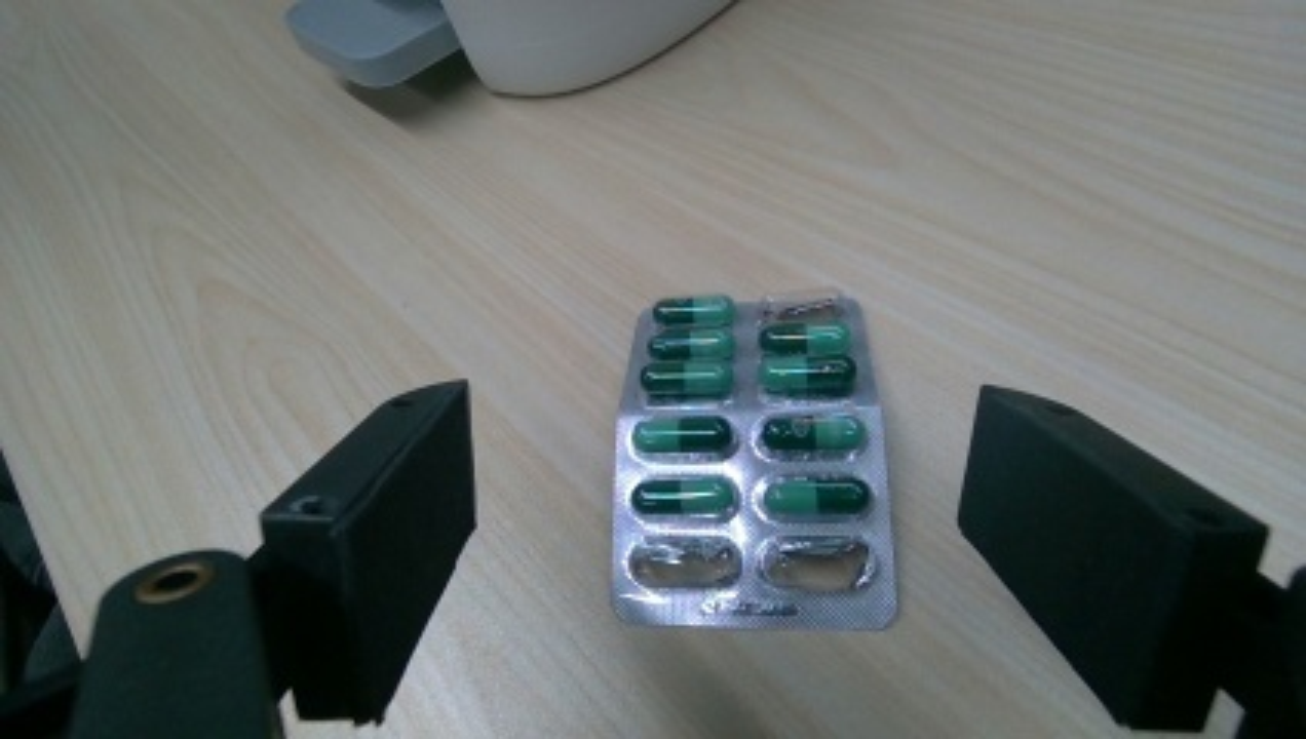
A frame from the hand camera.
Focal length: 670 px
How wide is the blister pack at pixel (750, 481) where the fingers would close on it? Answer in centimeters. 5.6 centimeters
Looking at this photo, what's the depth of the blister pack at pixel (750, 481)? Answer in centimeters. 14.0 centimeters
